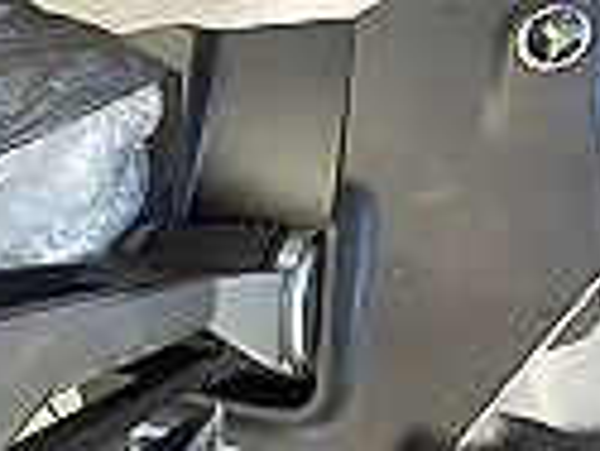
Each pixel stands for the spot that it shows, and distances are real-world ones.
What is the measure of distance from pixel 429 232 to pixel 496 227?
0.06 m

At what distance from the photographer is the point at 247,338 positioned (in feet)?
0.98

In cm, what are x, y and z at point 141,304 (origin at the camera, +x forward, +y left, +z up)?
(20.6, 7.5, -3.8)

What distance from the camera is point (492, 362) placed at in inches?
14.05

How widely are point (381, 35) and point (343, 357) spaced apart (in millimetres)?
306

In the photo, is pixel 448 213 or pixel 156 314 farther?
pixel 448 213

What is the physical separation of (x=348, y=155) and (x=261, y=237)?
126mm

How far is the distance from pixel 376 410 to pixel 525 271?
6.78 inches

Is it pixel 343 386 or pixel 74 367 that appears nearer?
pixel 74 367

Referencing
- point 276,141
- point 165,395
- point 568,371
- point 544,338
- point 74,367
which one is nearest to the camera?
point 74,367

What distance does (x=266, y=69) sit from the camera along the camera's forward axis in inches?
20.20

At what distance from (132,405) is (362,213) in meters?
0.25

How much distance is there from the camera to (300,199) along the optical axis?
17.95 inches

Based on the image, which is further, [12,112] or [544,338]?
[544,338]

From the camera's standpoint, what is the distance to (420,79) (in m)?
0.40

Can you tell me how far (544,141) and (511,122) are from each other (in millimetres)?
31

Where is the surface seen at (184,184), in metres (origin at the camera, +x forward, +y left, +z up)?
(0.507, 0.135, 0.048)

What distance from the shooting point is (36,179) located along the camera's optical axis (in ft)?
0.91

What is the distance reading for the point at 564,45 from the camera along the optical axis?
358mm

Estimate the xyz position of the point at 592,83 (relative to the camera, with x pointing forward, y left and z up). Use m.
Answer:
(0.352, -0.237, 0.115)

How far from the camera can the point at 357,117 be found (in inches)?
16.53

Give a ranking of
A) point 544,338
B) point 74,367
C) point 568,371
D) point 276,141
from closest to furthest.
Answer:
point 74,367 < point 544,338 < point 276,141 < point 568,371

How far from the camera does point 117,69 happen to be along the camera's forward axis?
301 millimetres
